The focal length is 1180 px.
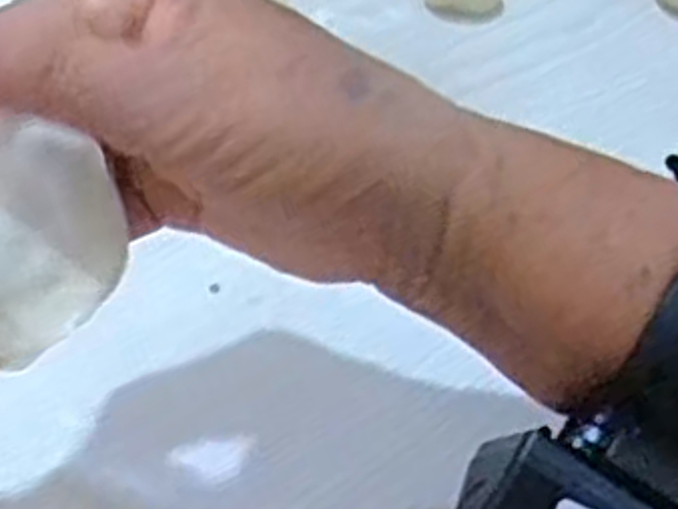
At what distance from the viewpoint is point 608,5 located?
0.497 meters

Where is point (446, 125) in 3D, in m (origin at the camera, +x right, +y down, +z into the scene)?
(0.025, -0.030, 0.274)

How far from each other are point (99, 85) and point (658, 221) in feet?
0.434

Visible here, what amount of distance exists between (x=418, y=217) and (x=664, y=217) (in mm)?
59

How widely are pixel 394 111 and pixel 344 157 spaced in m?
0.017

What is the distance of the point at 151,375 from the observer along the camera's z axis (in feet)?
1.263

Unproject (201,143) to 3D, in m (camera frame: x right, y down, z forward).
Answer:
(-0.030, -0.025, 0.260)

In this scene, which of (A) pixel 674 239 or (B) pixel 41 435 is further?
(B) pixel 41 435

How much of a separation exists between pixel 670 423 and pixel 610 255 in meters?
0.044

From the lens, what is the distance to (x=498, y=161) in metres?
0.275

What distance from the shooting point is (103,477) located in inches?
14.10

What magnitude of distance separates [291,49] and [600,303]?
0.093 m

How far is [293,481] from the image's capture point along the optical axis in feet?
1.163

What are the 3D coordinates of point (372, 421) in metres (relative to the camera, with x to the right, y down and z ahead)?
(0.010, 0.051, 0.363)

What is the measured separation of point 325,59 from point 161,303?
15.5 centimetres

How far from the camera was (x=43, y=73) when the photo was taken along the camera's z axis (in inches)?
9.89

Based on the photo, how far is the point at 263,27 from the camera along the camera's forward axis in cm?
27.8

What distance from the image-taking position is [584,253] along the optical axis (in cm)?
27.0

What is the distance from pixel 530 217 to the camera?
0.271 m

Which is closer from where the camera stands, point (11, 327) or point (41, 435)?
point (11, 327)

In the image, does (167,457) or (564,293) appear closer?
(564,293)
